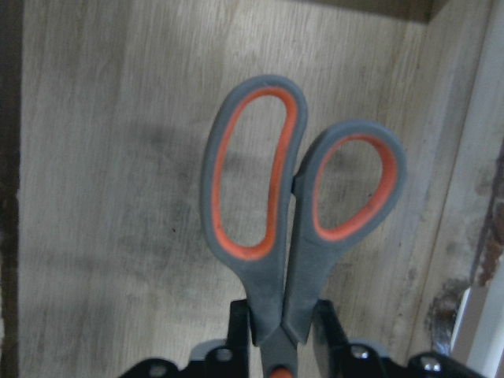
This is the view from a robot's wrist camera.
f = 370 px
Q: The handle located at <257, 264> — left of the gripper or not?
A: yes
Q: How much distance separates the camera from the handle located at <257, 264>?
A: 141 millimeters
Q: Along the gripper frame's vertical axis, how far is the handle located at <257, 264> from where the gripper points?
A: 31 millimeters up
